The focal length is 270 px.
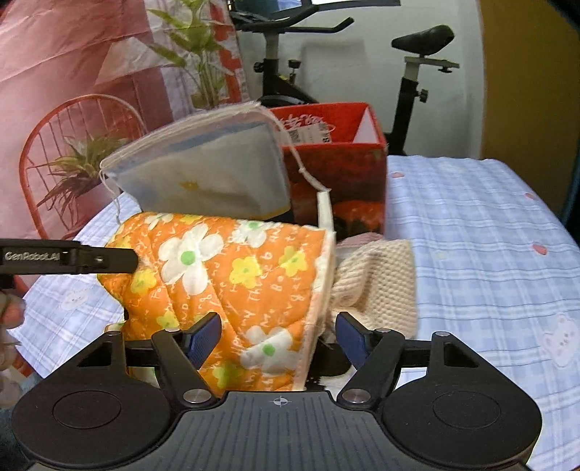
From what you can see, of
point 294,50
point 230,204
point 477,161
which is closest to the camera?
point 230,204

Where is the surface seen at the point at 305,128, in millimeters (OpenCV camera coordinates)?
(48, -213, 425)

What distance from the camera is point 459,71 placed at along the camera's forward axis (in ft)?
2.554

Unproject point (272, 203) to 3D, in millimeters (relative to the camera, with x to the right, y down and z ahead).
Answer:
(-4, -42, 224)

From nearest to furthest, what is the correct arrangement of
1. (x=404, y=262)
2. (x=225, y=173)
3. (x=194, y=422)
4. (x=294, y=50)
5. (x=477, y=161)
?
(x=194, y=422)
(x=404, y=262)
(x=225, y=173)
(x=477, y=161)
(x=294, y=50)

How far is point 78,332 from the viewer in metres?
0.273

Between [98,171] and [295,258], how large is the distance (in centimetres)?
68.7

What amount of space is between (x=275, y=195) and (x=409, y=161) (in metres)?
0.407

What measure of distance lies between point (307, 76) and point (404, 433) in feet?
4.866

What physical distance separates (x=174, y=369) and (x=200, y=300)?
0.110m

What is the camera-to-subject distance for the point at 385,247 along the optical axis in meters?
0.176

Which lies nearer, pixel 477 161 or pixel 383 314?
pixel 383 314

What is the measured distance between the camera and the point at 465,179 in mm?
389

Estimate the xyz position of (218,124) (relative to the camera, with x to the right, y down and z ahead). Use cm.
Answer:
(-4.0, -8.9, 16.9)

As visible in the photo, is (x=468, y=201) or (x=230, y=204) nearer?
(x=230, y=204)

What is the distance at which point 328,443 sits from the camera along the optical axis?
0.139 ft

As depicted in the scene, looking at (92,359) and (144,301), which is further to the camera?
(144,301)

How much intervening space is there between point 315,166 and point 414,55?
118.8 cm

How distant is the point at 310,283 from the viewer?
166mm

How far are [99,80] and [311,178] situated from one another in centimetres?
69.4

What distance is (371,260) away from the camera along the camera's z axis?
6.95 inches

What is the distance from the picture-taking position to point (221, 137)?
6.99 inches

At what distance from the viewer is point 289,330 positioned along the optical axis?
15.9 centimetres
